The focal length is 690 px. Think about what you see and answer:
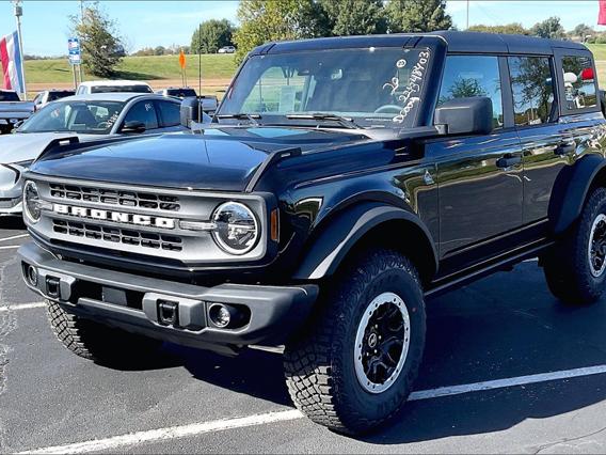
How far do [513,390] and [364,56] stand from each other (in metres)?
2.24

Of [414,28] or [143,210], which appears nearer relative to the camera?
[143,210]

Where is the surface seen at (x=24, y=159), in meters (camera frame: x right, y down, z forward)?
(-3.50, -0.85, 8.74)

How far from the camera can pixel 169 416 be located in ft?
12.3

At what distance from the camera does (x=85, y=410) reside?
3828 mm

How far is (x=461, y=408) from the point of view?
3.80m

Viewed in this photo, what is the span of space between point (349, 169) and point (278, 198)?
56 cm

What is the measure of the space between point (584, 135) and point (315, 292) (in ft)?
11.4

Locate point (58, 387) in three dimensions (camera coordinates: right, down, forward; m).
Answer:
(-1.46, 0.95, 4.15)

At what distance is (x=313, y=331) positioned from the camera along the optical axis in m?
3.25

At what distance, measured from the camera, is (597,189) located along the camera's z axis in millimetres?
5643

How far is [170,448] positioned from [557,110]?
151 inches

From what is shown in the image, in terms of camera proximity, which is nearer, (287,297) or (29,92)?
(287,297)

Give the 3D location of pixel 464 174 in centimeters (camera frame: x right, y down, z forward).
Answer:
(98, -32, 418)

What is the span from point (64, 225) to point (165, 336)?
0.84 m

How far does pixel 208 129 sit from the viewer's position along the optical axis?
14.9 feet

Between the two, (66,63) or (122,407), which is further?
(66,63)

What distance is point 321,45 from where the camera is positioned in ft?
15.3

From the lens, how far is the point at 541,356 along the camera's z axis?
15.0ft

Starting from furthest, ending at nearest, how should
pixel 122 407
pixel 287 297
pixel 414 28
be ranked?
1. pixel 414 28
2. pixel 122 407
3. pixel 287 297

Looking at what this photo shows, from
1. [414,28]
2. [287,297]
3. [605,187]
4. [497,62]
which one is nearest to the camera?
[287,297]

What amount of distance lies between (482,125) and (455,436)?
1684mm

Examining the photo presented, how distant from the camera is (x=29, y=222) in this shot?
12.6 feet
